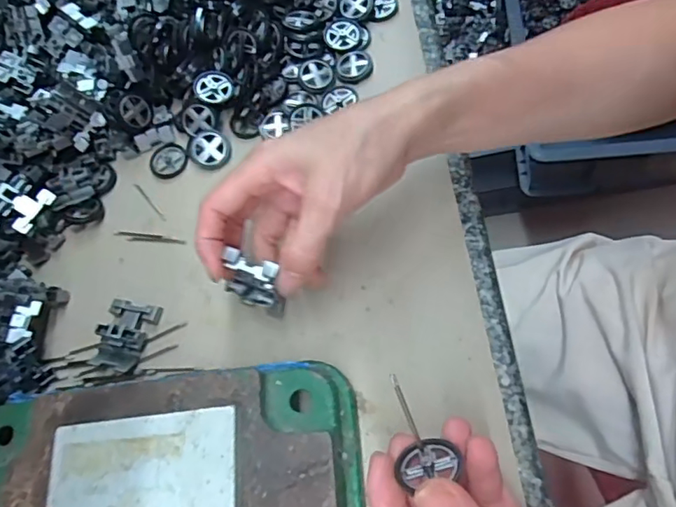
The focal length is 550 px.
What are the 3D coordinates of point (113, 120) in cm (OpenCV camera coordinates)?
(-16.0, -9.5, 39.0)

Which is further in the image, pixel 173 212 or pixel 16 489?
pixel 173 212

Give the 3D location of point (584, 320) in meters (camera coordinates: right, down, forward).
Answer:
(0.202, 0.055, 0.449)

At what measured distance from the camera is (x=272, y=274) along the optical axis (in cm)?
29.2

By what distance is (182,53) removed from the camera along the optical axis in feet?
1.306

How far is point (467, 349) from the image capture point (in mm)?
307

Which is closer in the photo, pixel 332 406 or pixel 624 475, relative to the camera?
pixel 332 406

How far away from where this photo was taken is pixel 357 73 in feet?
1.302

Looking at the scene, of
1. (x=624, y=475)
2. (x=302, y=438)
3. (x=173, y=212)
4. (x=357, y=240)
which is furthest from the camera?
(x=624, y=475)

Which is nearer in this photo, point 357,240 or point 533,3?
point 357,240

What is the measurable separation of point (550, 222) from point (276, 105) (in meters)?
0.803

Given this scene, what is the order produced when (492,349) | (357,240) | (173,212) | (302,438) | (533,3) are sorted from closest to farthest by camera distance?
(302,438) < (492,349) < (357,240) < (173,212) < (533,3)

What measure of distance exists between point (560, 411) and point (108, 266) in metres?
0.397

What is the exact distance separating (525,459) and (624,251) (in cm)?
26.7

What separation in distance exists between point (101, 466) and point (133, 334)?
0.293 feet

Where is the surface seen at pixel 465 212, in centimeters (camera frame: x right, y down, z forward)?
(8.0, -2.6, 34.4)

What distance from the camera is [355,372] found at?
1.027 feet

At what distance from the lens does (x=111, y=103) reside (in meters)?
0.389

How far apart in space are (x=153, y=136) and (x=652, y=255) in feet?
1.372

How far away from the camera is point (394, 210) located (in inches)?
13.76

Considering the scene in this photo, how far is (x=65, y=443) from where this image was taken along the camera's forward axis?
0.889 feet

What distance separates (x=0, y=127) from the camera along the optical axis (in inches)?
15.10

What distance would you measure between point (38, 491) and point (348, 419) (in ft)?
0.528
